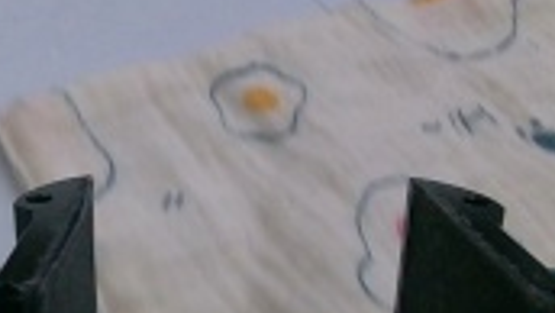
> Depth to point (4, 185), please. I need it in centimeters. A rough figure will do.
16 centimeters
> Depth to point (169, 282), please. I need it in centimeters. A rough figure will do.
16 centimeters
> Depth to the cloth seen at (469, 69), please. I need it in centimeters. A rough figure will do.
25 centimeters
